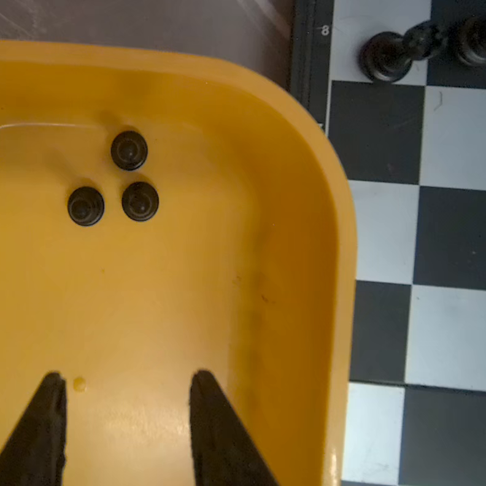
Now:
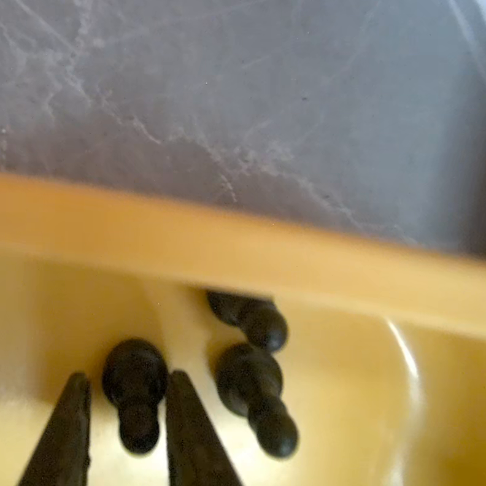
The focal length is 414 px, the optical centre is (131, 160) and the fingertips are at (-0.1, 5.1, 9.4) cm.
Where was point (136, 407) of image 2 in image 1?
[82, 205]
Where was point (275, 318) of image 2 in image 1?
[132, 141]
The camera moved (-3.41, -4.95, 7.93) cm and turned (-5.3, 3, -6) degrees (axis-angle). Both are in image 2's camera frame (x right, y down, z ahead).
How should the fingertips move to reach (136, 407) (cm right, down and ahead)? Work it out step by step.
Match in image 1: (82, 205)
Lens distortion: small
With the camera's turn undone = (82, 205) rotated by (5.3, -3, 6) degrees = (58, 160)
Disparity in y = 160 − 407 = -247 px
Pixels from centre = 160 − 160 = 0 px
Depth = (focal length × move down − pixels from centre × move ahead) ÷ disparity = (414 × (-4.95) − 0 × 7.93) ÷ (-247) = (-2049.3 − 0) ÷ (-247) = -2049.3 ÷ (-247) = 8.3 cm
Right of the camera ≈ 0.1 cm
Down from the camera ≈ 4.6 cm
From the fingertips = (right, down, depth) − fingertips = (0.1, 4.6, 8.3) − (-0.1, 5.1, 9.4) = (0.2, -0.5, -1.1) cm
Between the fingers? yes
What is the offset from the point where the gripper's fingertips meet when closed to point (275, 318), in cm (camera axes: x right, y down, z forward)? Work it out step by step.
Match in image 1: (132, 141)
Lens distortion: small
With the camera's turn undone = (132, 141) rotated by (5.3, -3, 6) degrees = (114, 101)
Disparity in y = 101 − 318 = -217 px
Pixels from centre = 101 − 160 = -59 px
Depth = (focal length × move down − pixels from centre × move ahead) ÷ disparity = (414 × (-4.95) − (-59) × 7.93) ÷ (-217) = (-2049.3 − (-467.87)) ÷ (-217) = -1581.43 ÷ (-217) = 7.3 cm
Right of the camera ≈ 2.6 cm
Down from the camera ≈ 2.6 cm
From the fingertips = (right, down, depth) − fingertips = (2.6, 2.6, 7.3) − (-0.1, 5.1, 9.4) = (2.7, -2.5, -2.1) cm
Between the fingers? no
